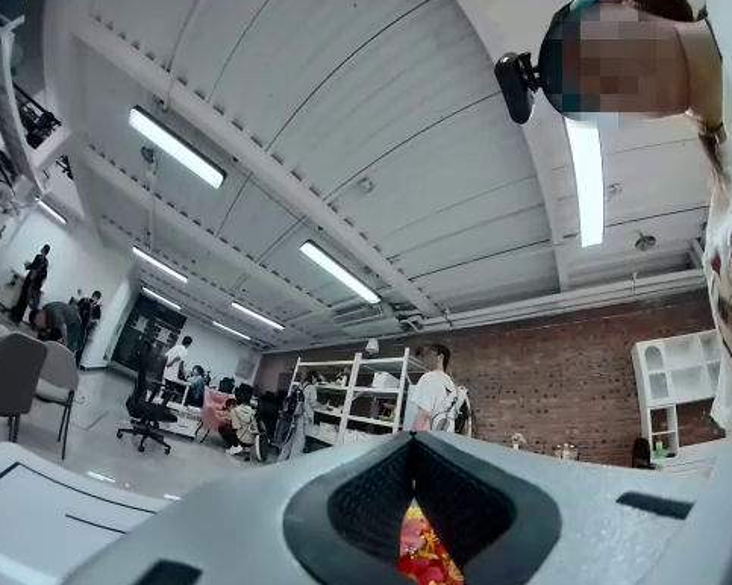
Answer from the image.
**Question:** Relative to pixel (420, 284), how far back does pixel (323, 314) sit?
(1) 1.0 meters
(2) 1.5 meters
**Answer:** (2) 1.5 meters

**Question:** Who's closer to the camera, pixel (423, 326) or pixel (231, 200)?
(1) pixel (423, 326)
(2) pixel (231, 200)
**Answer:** (2) pixel (231, 200)

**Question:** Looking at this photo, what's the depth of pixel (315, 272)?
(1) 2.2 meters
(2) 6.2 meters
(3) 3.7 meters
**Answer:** (3) 3.7 meters

